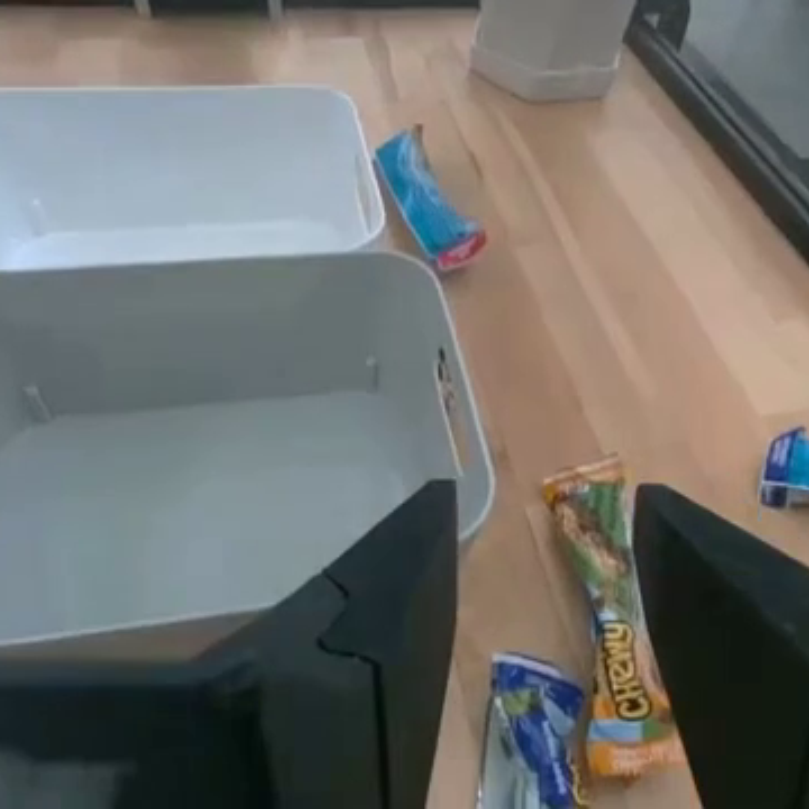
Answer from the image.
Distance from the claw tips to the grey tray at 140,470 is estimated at 255 millimetres.
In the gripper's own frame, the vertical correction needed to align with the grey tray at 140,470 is 82 millimetres down.
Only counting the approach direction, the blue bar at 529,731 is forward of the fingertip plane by 97 millimetres.
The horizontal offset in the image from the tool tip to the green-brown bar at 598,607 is 39 millimetres to the right.
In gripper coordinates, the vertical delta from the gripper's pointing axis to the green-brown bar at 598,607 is 120 millimetres down.
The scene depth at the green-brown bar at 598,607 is 284 millimetres.
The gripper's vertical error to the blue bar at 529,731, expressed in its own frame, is 138 millimetres down.
